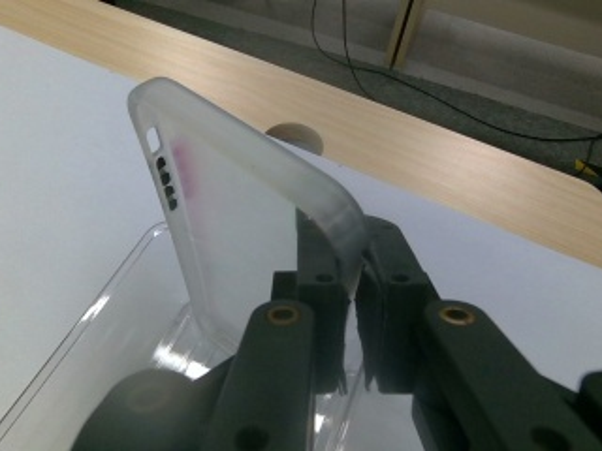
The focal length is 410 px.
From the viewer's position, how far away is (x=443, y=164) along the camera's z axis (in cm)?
33.1

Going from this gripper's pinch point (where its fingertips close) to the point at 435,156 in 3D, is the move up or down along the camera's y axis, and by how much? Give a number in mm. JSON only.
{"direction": "up", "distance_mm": 63}

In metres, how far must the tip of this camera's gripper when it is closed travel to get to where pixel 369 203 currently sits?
0.17

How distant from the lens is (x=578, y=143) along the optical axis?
54.31 inches

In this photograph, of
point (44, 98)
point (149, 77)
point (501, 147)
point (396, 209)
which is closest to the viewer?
point (396, 209)

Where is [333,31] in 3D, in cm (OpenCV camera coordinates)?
(12.6, -74.3, 155.2)

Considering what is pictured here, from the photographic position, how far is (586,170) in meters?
1.31

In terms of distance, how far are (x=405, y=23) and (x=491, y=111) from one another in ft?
1.43

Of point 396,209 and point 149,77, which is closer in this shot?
point 396,209

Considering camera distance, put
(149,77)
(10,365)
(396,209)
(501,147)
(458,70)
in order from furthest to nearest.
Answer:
1. (458,70)
2. (501,147)
3. (149,77)
4. (396,209)
5. (10,365)

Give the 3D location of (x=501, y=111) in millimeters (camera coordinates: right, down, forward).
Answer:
(713, -405, 1436)

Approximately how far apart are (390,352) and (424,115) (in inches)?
56.32

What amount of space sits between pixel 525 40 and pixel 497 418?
181.0 cm

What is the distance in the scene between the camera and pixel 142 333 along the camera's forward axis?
0.707 feet

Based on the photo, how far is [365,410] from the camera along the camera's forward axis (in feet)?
0.67

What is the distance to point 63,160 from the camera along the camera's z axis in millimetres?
274

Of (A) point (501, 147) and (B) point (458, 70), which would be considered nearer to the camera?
(A) point (501, 147)

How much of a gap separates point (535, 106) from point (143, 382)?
1714 mm

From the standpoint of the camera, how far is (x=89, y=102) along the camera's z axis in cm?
30.5

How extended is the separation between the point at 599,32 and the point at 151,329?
1437mm

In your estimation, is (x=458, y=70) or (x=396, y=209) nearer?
(x=396, y=209)

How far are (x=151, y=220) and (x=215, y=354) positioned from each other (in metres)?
0.09

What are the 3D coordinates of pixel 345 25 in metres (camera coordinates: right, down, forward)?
(0.166, -0.751, 1.522)

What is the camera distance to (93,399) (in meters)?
0.20

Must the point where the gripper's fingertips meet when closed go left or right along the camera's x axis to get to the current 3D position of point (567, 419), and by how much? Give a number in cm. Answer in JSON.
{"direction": "right", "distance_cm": 2.0}

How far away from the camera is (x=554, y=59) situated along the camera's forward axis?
149.8 centimetres

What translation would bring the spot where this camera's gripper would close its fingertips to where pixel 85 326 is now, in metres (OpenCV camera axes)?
(-0.123, 0.046, 0.102)
